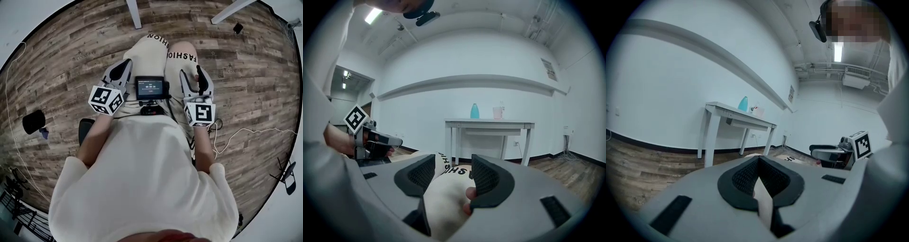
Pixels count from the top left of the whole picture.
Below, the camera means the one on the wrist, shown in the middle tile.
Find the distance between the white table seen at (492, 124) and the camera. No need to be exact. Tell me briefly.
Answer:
Depth: 51 cm.
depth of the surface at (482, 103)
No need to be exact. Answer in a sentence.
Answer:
It's 109 cm away.
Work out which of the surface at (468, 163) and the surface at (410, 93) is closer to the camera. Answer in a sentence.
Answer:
The nearer one is the surface at (468, 163).
